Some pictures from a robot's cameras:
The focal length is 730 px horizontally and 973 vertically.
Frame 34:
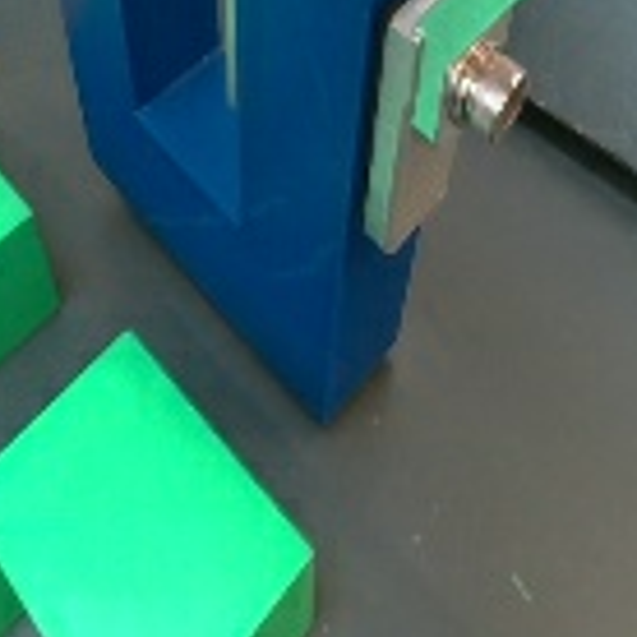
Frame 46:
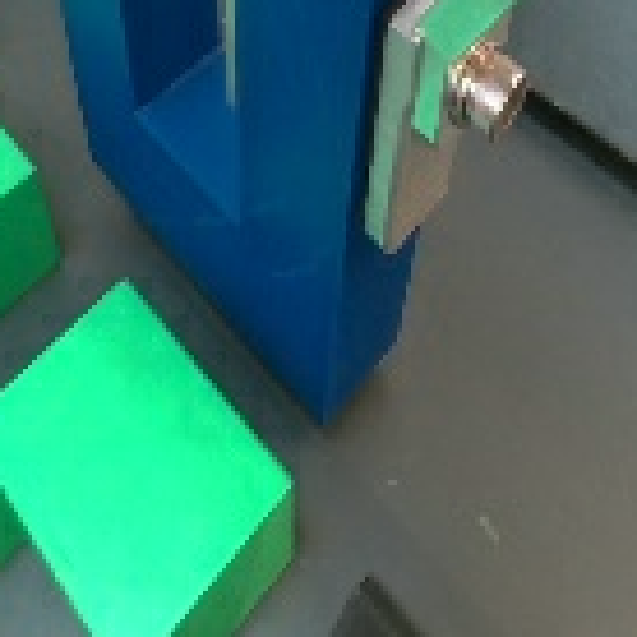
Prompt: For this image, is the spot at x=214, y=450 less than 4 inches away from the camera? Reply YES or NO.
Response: NO.

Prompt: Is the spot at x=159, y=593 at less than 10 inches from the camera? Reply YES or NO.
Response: YES.

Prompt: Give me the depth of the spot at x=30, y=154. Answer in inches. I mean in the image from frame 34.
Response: 9.3

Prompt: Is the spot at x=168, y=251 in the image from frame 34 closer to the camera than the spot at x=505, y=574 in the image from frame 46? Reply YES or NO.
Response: NO.

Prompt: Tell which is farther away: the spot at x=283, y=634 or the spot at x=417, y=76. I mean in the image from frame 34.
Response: spot at x=283, y=634

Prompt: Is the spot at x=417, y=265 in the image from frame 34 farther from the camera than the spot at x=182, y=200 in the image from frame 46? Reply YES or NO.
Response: YES.

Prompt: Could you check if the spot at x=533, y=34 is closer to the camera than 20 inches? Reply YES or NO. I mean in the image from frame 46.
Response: YES.

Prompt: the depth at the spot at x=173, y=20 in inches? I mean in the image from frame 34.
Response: 7.2

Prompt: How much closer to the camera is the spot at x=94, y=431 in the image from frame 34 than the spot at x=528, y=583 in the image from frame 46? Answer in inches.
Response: 0.9

